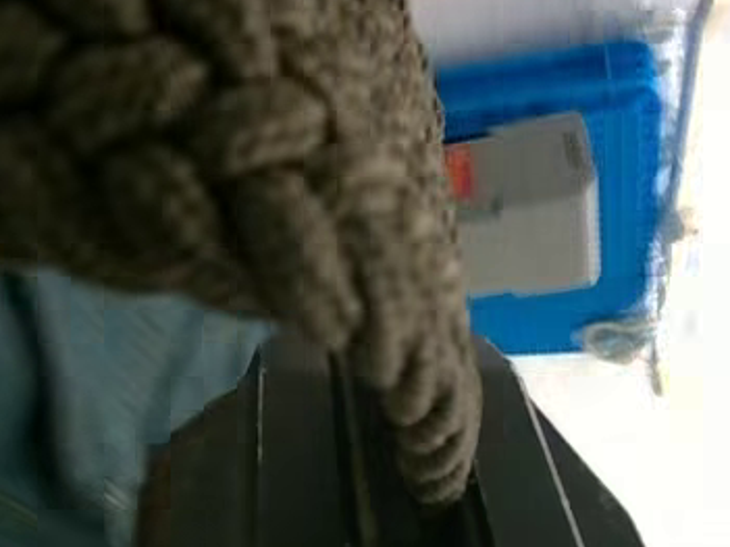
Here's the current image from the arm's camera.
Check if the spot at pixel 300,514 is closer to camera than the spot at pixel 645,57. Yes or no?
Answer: Yes
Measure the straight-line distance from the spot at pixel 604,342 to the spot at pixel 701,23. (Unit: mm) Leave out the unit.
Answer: 406
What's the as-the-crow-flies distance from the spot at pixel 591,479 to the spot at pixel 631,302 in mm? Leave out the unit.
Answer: 889
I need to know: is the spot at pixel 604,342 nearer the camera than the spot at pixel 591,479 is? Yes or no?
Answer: No
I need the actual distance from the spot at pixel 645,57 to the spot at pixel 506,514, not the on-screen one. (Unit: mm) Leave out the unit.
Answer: 679
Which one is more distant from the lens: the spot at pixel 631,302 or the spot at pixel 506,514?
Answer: spot at pixel 631,302
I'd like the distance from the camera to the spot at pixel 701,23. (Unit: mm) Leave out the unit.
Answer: 695
